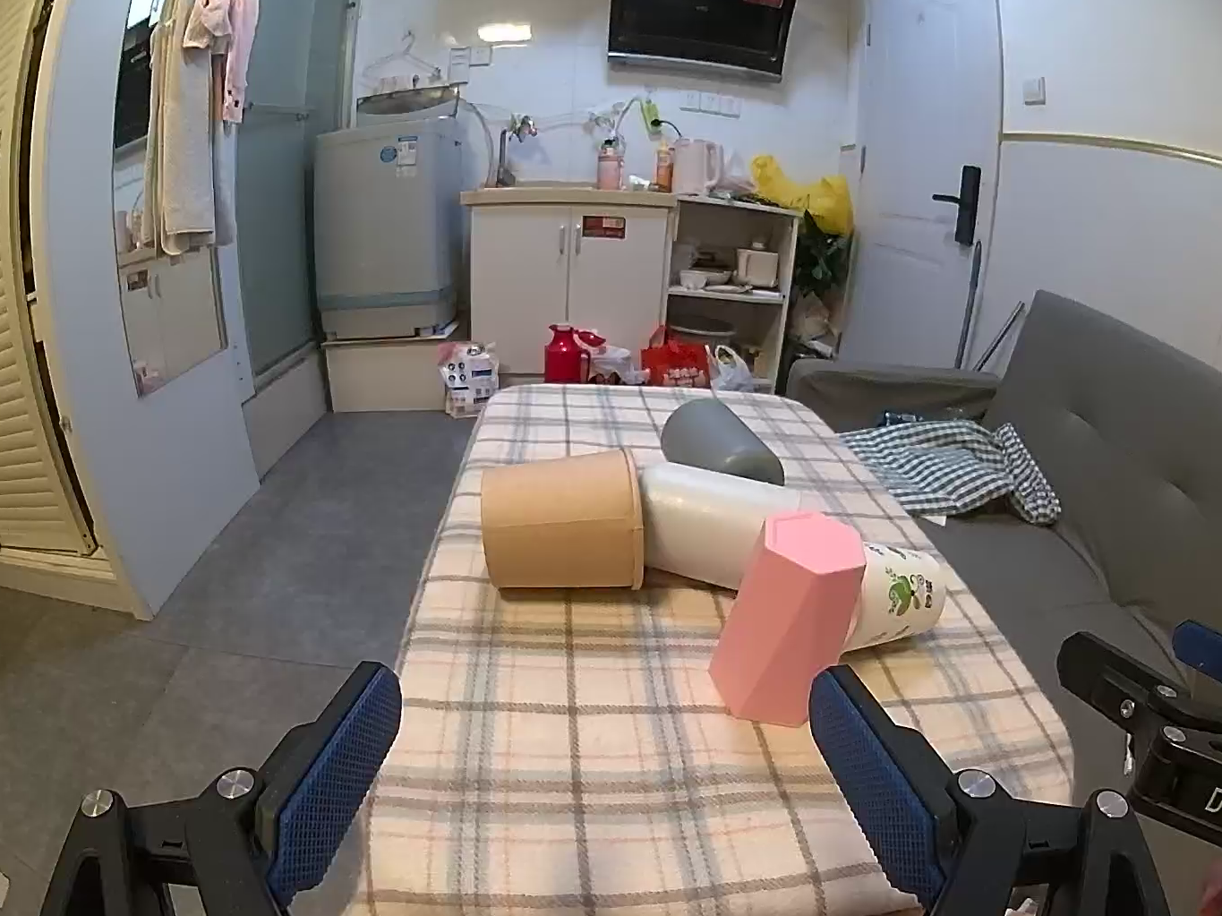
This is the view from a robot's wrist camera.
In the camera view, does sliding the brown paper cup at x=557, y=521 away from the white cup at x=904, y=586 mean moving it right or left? Left
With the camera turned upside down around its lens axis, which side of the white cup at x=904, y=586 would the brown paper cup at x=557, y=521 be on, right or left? Right
